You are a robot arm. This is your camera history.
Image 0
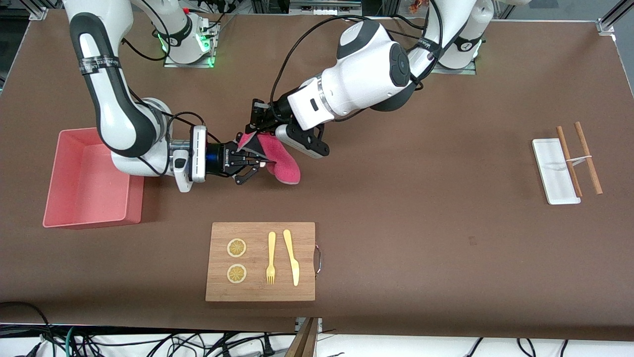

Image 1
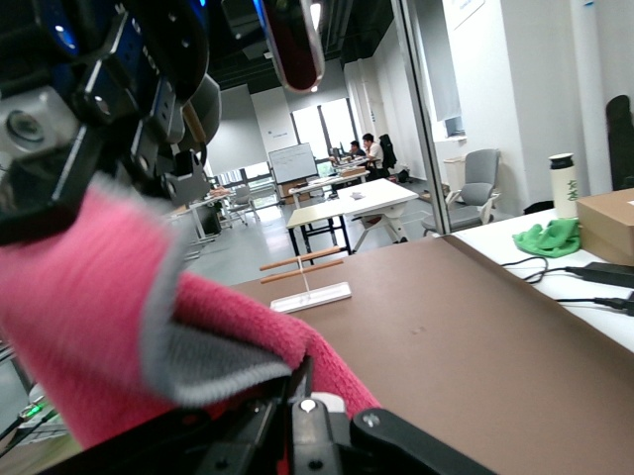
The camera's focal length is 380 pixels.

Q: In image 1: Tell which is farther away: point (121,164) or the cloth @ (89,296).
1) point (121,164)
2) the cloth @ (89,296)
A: 1) point (121,164)
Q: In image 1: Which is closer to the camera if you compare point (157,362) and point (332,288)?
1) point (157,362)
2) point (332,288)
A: 1) point (157,362)
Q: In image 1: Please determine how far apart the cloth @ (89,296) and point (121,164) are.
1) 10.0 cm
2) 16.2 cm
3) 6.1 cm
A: 3) 6.1 cm
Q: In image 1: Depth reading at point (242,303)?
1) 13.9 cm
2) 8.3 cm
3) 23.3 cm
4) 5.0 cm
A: 1) 13.9 cm
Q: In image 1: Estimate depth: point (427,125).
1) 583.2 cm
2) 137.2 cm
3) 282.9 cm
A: 2) 137.2 cm
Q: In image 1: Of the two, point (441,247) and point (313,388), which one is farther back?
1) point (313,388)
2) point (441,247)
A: 2) point (441,247)
